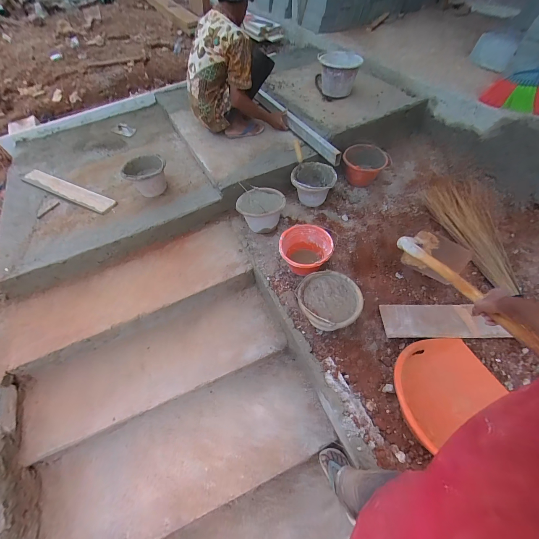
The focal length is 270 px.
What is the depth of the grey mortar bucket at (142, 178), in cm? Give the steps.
Edge pixels: (122, 175), (165, 175)
True size ~ 27.1 cm
Apparent size = 165 - 122 = 43 px
Depth = focal length * true size / apparent size = 270 * 27.1 / 43 = 170.2 cm
